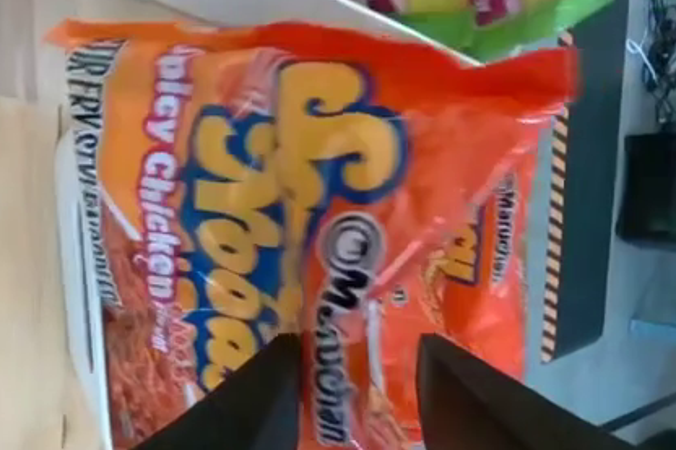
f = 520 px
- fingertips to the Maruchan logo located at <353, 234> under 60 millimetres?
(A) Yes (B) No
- A
